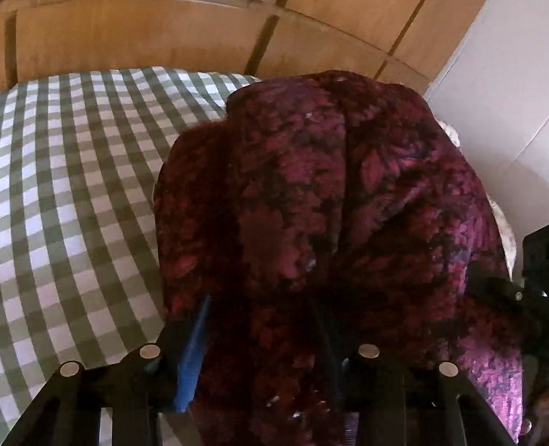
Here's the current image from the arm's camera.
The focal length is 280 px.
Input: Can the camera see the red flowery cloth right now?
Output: yes
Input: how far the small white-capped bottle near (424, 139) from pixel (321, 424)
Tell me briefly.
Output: I can't see the small white-capped bottle here.
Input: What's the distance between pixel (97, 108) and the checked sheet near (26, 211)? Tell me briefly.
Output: It's about 144 millimetres.
